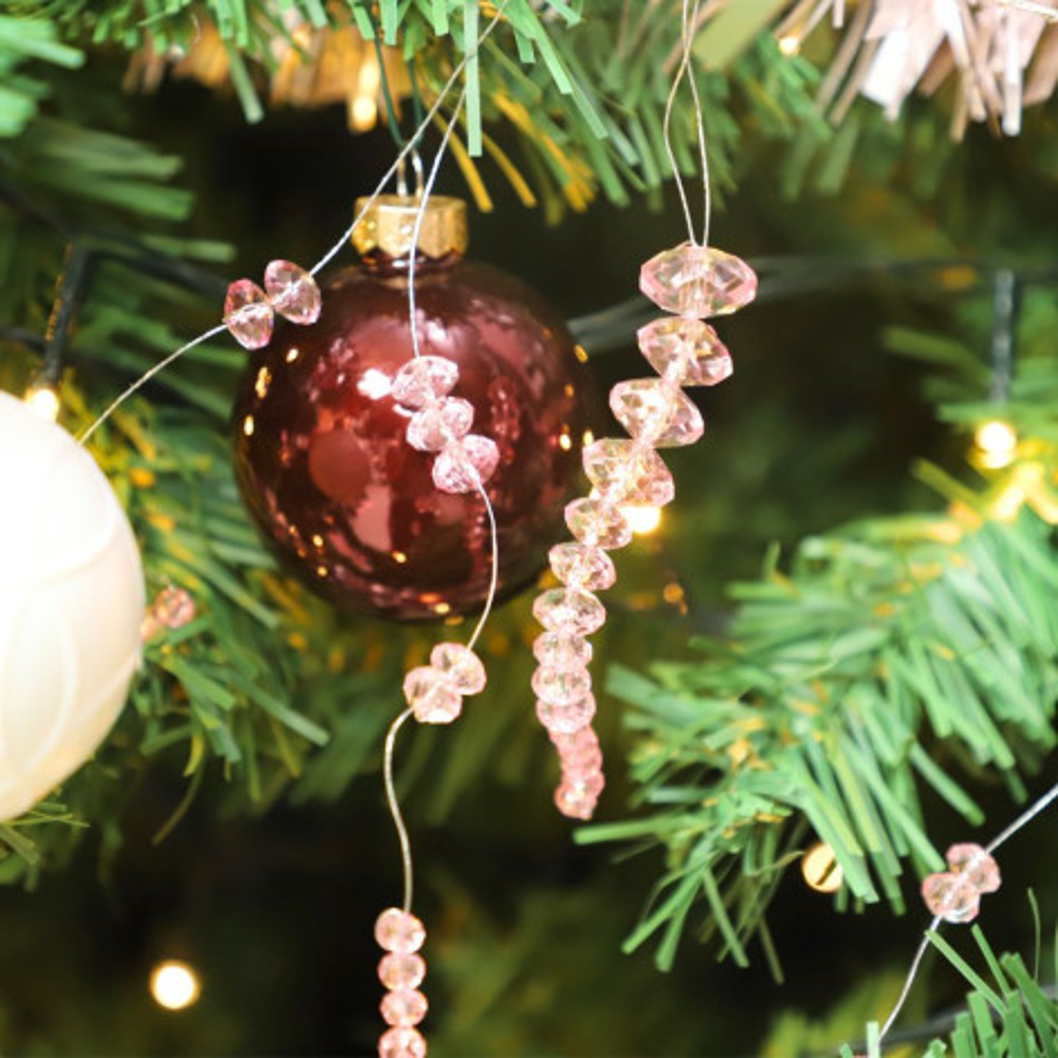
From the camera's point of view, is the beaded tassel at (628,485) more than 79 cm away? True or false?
false

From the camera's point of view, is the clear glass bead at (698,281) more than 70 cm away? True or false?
false

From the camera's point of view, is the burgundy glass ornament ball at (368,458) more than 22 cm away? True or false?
true

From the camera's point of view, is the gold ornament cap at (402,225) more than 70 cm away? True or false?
false

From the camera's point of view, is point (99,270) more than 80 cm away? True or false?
false

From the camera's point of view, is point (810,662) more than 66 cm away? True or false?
false

